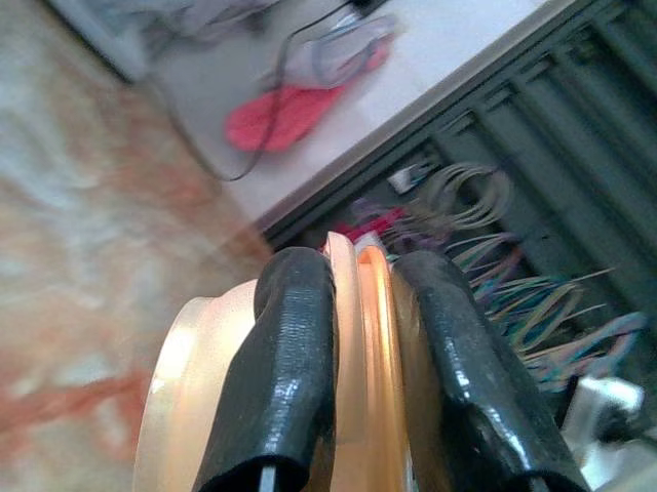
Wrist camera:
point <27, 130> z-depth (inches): 12.2
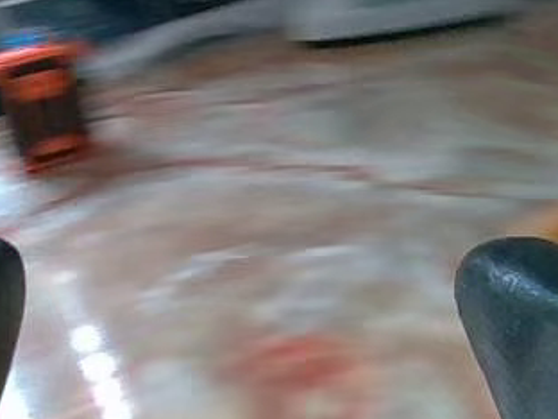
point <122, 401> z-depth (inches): 11.5
